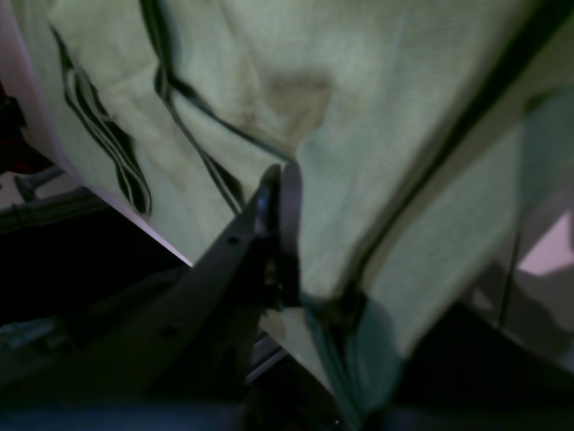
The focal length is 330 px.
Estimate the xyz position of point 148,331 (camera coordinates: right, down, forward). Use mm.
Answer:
(-24, 20, 58)

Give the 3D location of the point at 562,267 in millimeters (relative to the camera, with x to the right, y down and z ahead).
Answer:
(67, 13, 74)

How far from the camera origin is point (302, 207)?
93mm

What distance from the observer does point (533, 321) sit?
81mm

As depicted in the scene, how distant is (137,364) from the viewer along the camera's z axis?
0.05 metres

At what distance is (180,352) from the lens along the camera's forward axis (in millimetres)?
53

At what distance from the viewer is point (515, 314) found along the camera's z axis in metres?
0.08

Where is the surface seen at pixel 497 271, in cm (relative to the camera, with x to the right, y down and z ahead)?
(5.5, 1.5, 8.2)

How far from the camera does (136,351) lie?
54mm

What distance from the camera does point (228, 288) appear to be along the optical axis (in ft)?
0.22

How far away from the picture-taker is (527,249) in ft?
0.25

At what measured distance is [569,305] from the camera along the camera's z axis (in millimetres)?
75

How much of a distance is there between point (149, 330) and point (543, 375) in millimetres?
64
